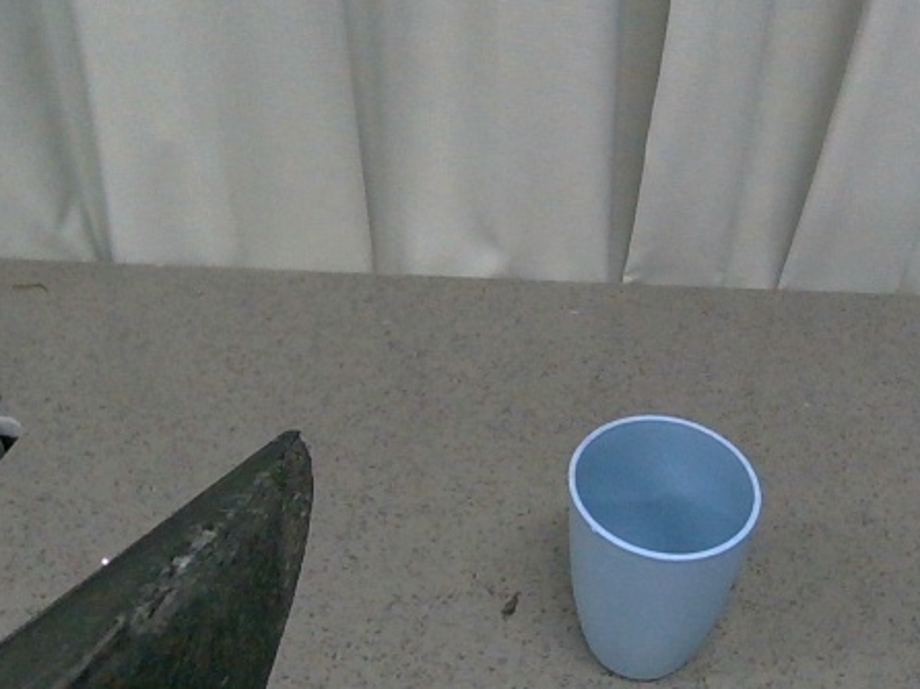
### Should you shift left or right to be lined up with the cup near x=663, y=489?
right

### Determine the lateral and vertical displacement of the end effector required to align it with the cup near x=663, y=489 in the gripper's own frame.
33 millimeters right / 201 millimeters down.

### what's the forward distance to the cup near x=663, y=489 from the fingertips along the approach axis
216 millimeters forward.

